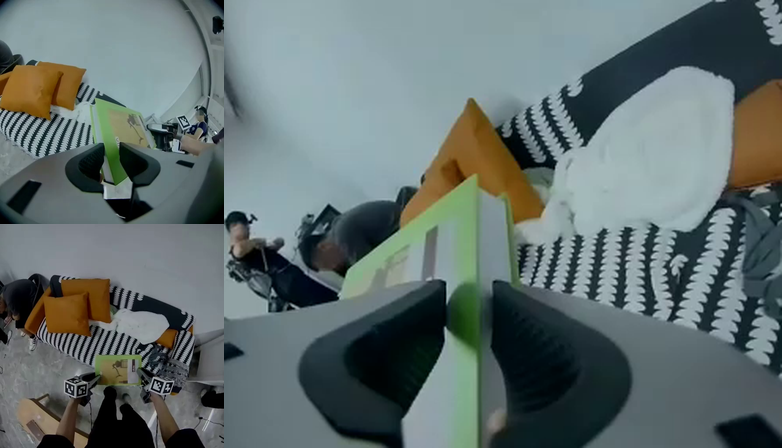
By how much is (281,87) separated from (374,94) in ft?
3.397

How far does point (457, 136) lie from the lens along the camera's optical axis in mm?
715

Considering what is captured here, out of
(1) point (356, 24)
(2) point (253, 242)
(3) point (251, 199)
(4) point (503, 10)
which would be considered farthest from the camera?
(3) point (251, 199)

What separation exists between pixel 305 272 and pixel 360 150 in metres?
1.405

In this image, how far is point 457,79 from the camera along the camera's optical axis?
68.4cm

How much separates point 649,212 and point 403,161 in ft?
4.254

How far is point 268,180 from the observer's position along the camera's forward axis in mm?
2073

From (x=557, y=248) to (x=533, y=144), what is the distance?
32.2cm

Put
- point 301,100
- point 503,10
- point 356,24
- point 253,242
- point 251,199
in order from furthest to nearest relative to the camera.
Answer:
1. point 251,199
2. point 253,242
3. point 301,100
4. point 356,24
5. point 503,10

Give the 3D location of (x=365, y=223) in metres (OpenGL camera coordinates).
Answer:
(-0.848, -0.026, -1.346)

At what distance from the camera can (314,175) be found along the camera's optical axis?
2415mm

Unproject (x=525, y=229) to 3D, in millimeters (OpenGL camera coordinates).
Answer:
(73, -18, -771)

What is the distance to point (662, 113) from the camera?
41.0 cm

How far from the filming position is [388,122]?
1.028 metres

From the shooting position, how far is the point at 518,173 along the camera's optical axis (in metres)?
0.691

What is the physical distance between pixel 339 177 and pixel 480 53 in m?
2.382

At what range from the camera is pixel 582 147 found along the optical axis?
0.634 meters

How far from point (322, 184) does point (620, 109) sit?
3.224 metres

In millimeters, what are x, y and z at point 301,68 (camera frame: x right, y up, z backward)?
(-1103, 800, -839)

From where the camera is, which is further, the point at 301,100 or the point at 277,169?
the point at 277,169

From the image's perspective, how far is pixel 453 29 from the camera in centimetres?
51.9

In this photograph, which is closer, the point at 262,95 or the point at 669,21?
the point at 669,21

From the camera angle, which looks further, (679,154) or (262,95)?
(262,95)
